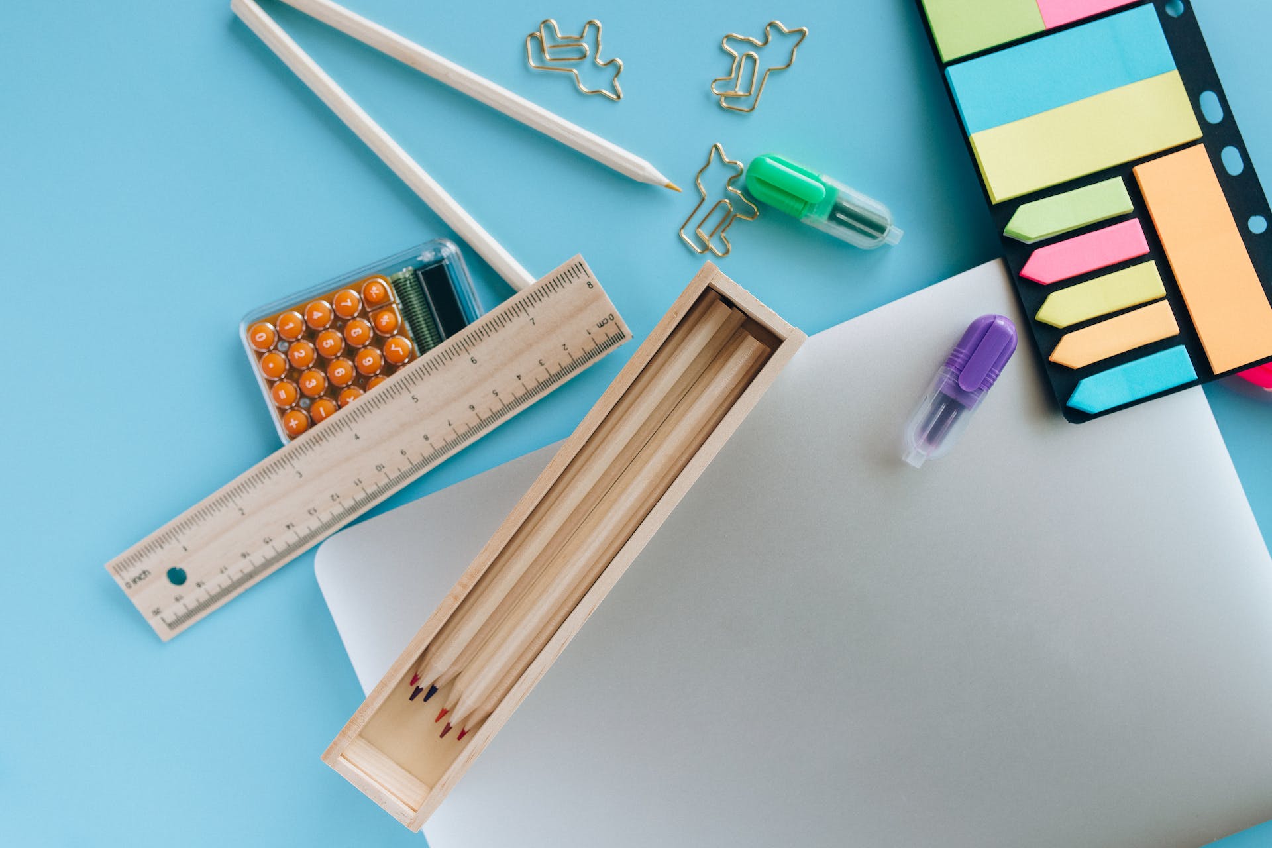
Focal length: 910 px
how long is the clear plastic calculator case located at column 356, row 330 actually, not in the image
(Unit: centimetres) A rough figure will do.
9 centimetres
In this image, is the ruler centimeter scale located at column 369, row 448 narrower than 8 centimetres?
yep
the ruler centimeter scale located at column 369, row 448 vs the green highlighter located at column 821, row 203, which is bigger irl
the ruler centimeter scale
Measured side to side, is the green highlighter located at column 821, row 203 larger than 3 centimetres?
nope
Check the length of the wooden pencil box located at column 407, row 723. (Unit: centimetres) A rough figure will do.
18 centimetres
Determine the length of the yellow sticky note located at column 1086, row 138. (Unit: centimetres) A rough figure will do.
8 centimetres
